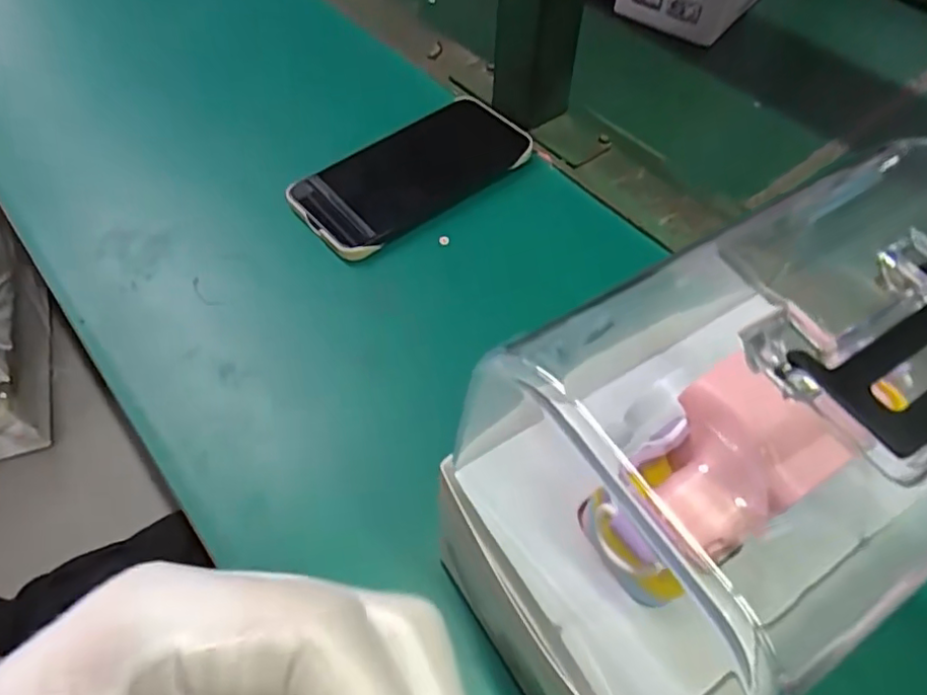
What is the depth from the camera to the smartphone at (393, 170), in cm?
41.6
